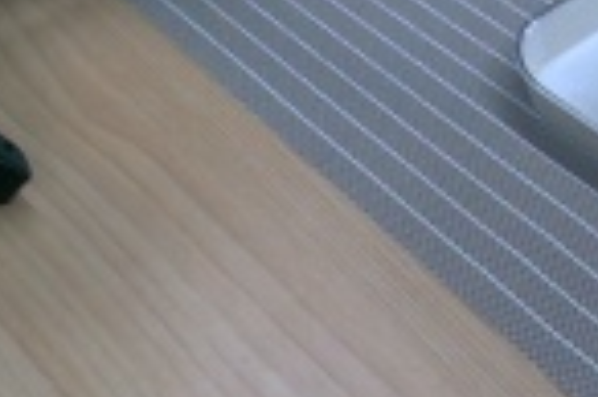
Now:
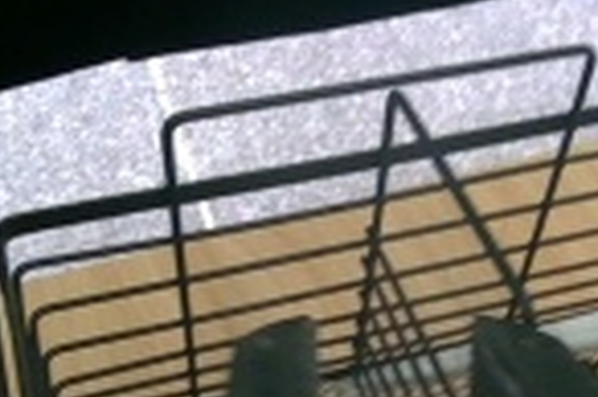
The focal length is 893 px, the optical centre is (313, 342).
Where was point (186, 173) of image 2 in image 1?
out of view
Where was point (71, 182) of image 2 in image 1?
out of view
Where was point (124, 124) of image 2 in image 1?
out of view
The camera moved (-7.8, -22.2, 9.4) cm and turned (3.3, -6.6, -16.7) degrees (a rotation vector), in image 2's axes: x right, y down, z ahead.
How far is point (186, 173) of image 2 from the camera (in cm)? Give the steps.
In image 1: out of view, so can't triangulate
Depth by eye ≈ 131.0 cm
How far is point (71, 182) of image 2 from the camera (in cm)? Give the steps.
In image 1: out of view, so can't triangulate
Depth by eye ≈ 129.5 cm
